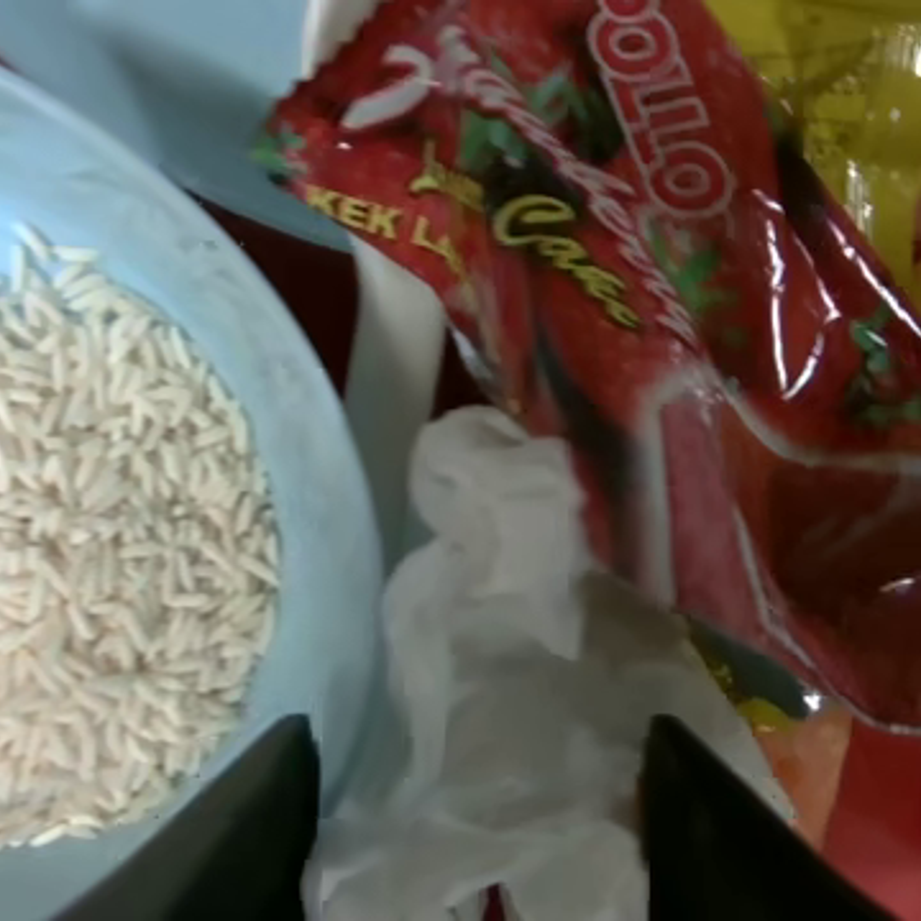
Query: Before grasping the red wrapper at (743, 362), what lateral and vertical alignment move is needed, in m?
Result: right by 0.024 m, up by 0.047 m
Query: Quick one: gripper-relative move to the crumpled white tissue at (512, 615), all three components, in m?
Result: right by 0.004 m, up by 0.020 m, back by 0.001 m
Query: Compared with the jaws, is the yellow wrapper at (896, 80) on the left or the right?
Result: right
